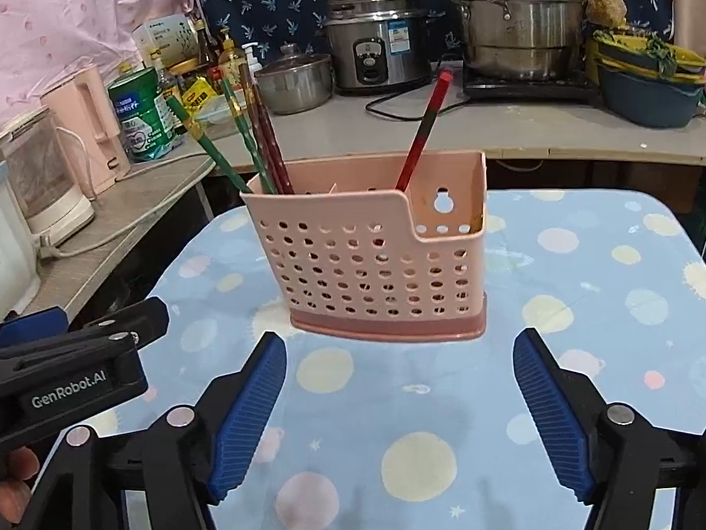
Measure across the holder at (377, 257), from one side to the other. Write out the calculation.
Real span ≈ 15.9 cm
Edge pixels: (363, 155), (363, 339)
Apparent span = 339 - 155 = 184 px
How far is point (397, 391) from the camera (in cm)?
28.9
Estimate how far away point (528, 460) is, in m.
0.224
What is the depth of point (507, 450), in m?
0.234
